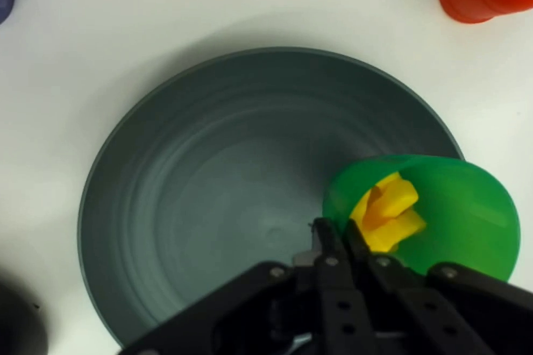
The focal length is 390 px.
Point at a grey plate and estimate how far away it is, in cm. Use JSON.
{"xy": [226, 152], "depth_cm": 26.2}
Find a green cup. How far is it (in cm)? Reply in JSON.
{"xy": [469, 237], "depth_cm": 19.3}
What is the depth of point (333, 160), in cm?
26.7
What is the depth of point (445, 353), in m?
0.081
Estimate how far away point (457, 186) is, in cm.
19.0
